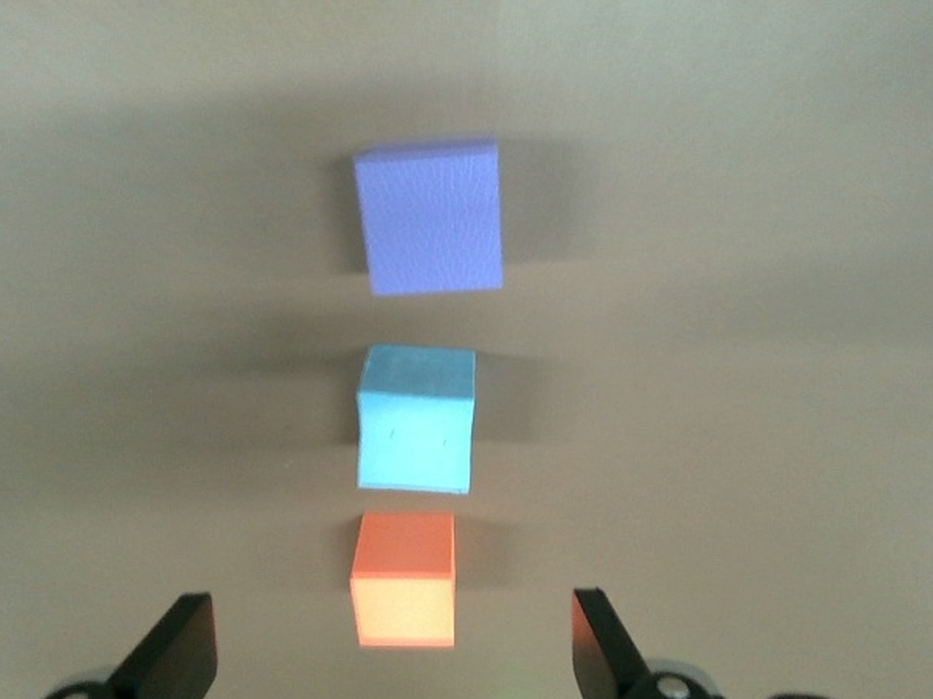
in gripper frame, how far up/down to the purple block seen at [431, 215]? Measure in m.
The gripper's vertical error to the purple block seen at [431, 215], expressed in its own frame, is 0.118 m up.
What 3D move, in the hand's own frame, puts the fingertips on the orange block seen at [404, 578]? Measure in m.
The hand-frame displacement from the fingertips to the orange block seen at [404, 578] is 0.006 m to the left, 0.086 m down and 0.199 m forward.
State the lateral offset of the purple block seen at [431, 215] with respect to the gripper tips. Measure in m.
Roughly 0.011 m to the right for the purple block seen at [431, 215].
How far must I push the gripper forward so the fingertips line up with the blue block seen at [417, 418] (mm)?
157 mm.
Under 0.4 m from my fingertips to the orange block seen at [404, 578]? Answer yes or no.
yes
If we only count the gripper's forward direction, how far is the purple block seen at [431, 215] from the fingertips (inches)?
Estimated 4.5 in.
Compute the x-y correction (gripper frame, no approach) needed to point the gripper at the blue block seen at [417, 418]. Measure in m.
In the gripper's frame, pointing the fingers straight at the blue block seen at [417, 418] calls for a shift of 0.003 m to the right and 0.021 m up.
